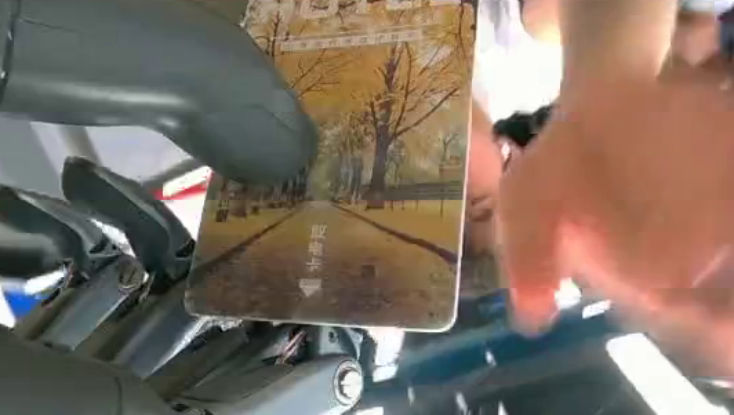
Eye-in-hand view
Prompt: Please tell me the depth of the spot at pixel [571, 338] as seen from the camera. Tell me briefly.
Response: I'd say 12.2 ft.

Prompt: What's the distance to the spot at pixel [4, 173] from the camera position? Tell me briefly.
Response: 4.2 ft or so.

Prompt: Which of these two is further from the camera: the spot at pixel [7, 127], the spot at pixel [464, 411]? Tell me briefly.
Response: The spot at pixel [464, 411] is further away.

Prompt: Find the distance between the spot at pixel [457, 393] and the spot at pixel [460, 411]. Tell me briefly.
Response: Somewhere around 0.2 ft.

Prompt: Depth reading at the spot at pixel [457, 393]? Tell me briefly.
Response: Close to 7.3 ft.

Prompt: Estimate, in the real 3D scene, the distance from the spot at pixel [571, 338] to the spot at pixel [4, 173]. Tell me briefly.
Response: ~10.9 ft

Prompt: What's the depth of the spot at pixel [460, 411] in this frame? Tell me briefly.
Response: 7.2 ft, roughly.

